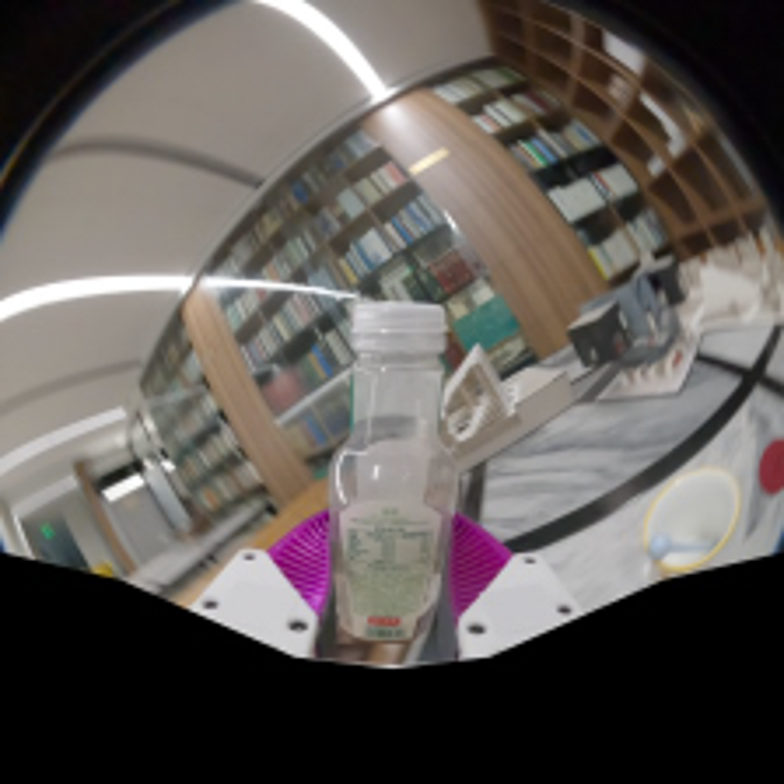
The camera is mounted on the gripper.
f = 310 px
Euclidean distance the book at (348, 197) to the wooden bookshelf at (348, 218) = 0.202 m
